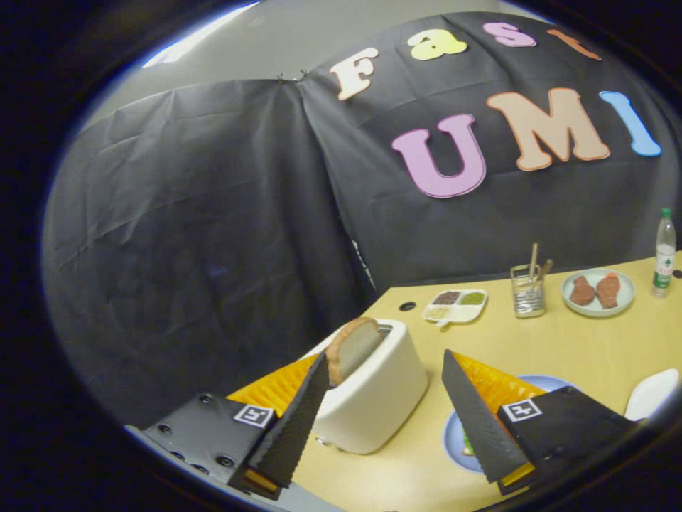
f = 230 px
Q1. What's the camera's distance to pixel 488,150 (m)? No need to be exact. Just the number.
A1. 0.60

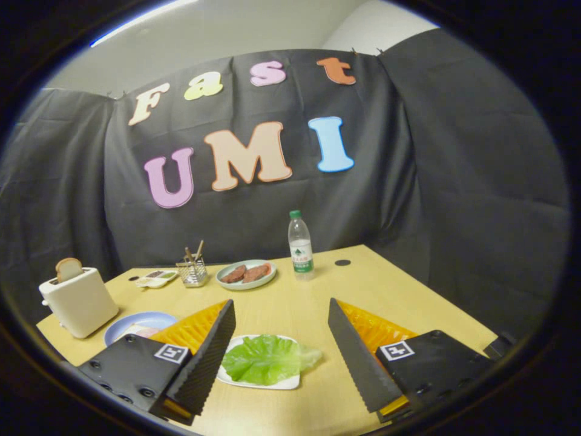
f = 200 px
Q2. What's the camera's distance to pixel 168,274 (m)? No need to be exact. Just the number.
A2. 0.72

